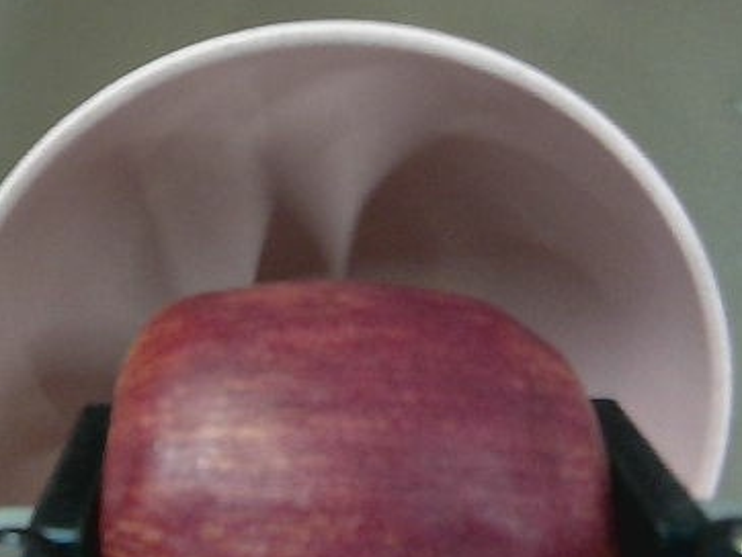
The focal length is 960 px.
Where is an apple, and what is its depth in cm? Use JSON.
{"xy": [355, 439], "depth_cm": 12.0}
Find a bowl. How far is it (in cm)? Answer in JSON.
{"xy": [220, 173], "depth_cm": 19.0}
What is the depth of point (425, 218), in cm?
19.0
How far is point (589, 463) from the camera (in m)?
0.13
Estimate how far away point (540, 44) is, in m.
0.18
